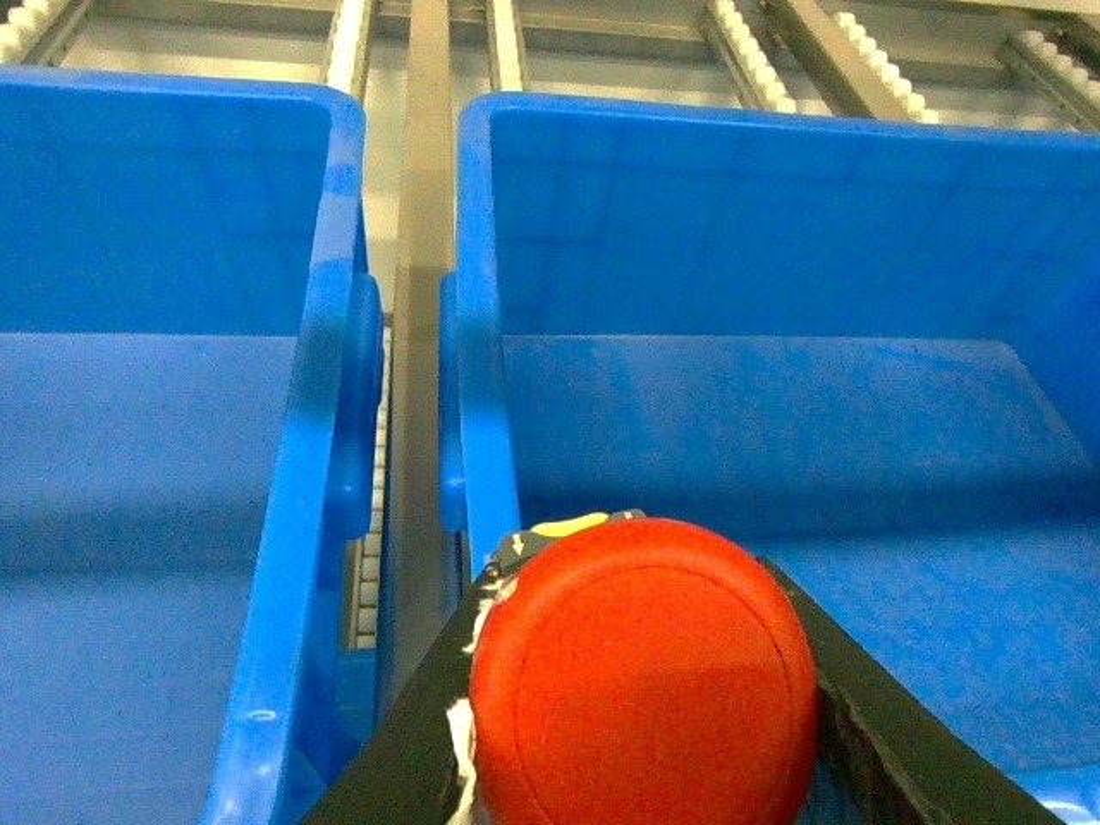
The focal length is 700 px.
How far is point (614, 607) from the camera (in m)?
0.07
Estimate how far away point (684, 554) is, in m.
0.07
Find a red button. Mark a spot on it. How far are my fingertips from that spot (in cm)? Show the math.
Where the fingertips would meet: pixel (631, 593), depth ≈ 10.0 cm
Red button: pixel (640, 679), depth ≈ 6.8 cm
Ahead = object depth − fingertip depth = 6.8 − 10.0 = -3.2 cm
Right of the fingertips ≈ -0.2 cm
Down from the fingertips ≈ 0.1 cm
Distance = √(ahead² + right² + down²) = √((-3.2)² + (-0.2)² + 0.1²) = 3.2 cm
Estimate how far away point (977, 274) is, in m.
0.46
